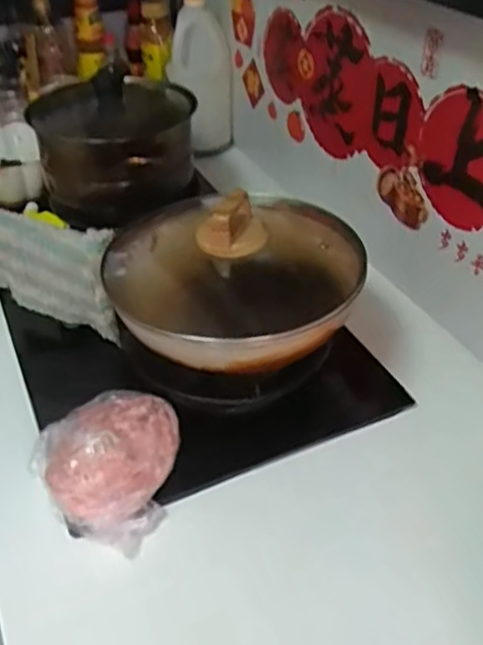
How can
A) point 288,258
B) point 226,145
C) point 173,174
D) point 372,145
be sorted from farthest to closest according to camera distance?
1. point 226,145
2. point 173,174
3. point 372,145
4. point 288,258

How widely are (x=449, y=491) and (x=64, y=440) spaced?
41.4 centimetres

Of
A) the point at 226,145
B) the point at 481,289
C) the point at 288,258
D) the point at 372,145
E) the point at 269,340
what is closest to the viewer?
the point at 269,340

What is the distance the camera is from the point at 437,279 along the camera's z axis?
862mm

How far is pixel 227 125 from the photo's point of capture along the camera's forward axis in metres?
1.308

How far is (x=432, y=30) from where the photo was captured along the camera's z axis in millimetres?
743

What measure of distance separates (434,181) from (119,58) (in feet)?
2.453

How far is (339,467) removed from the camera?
738 millimetres

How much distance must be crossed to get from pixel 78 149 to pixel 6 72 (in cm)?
57.8

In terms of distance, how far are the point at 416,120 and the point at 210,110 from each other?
21.87 inches

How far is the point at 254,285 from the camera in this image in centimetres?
70.9

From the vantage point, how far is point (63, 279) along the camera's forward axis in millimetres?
788

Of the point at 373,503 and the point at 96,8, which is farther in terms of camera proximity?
the point at 96,8

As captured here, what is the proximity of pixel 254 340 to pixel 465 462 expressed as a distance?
0.289 meters

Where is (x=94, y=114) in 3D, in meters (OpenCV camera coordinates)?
(-0.237, -0.334, 1.037)

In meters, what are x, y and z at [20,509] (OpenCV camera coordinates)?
(-0.413, 0.348, 1.227)

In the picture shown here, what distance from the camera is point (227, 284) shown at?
70.2cm

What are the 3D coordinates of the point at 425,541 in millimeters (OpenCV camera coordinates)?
(197, 234, 713)

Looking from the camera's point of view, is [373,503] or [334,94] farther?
[334,94]

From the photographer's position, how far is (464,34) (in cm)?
73.0

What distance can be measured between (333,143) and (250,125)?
0.282 metres

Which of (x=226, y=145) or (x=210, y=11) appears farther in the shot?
(x=226, y=145)

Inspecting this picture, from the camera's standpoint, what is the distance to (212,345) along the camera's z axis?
2.044 ft
